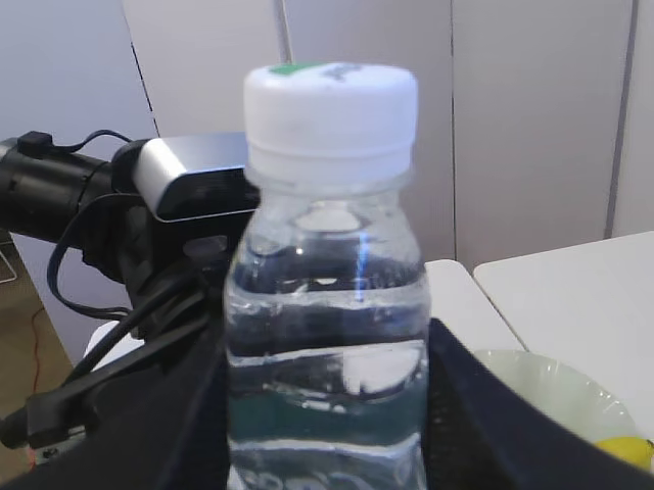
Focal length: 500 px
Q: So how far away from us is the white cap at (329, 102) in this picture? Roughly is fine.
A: It's 3 inches away.
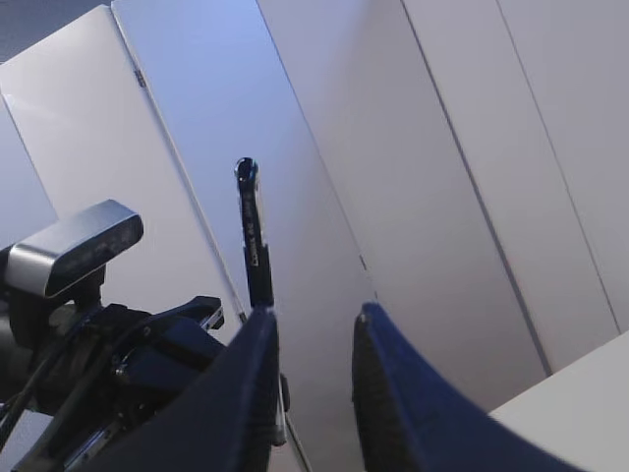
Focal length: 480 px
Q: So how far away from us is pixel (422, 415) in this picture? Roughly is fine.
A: It's 3 inches away.
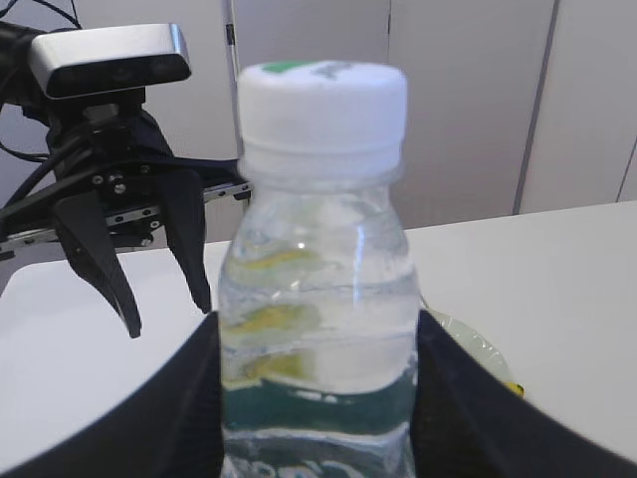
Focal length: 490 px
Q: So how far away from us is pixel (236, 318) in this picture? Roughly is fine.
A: It's 4 inches away.
